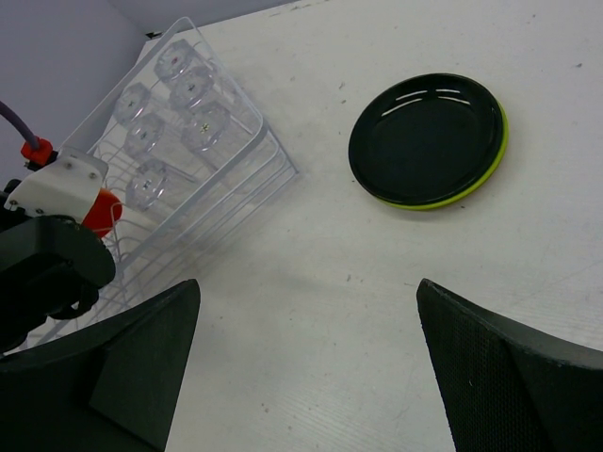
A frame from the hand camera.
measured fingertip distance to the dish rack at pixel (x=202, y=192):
25.1 centimetres
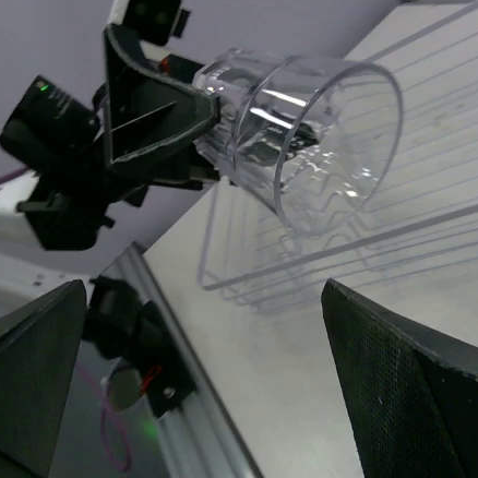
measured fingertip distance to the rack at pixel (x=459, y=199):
44.5 centimetres
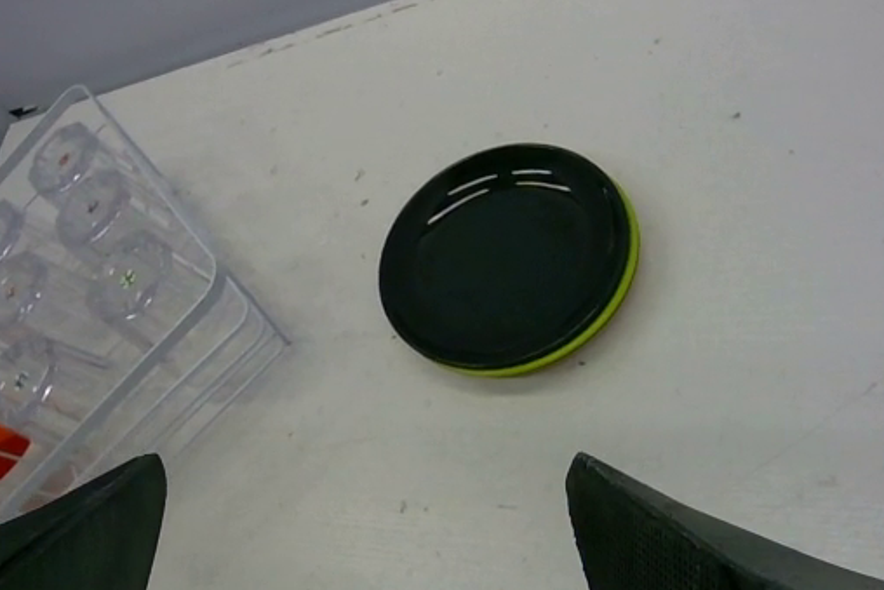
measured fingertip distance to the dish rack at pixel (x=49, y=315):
40.2 centimetres
